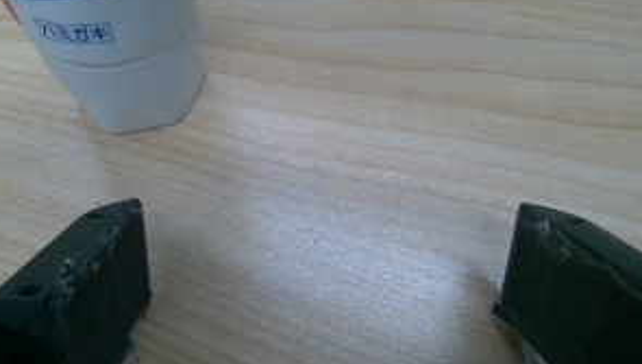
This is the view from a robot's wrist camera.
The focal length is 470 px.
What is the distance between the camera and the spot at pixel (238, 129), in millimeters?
124 mm.
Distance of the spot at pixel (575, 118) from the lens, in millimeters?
133 mm.
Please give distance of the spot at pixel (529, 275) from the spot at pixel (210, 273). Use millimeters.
64 mm.
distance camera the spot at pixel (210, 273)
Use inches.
4 in.
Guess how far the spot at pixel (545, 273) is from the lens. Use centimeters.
8 cm.
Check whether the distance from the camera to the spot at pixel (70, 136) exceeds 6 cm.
Yep.
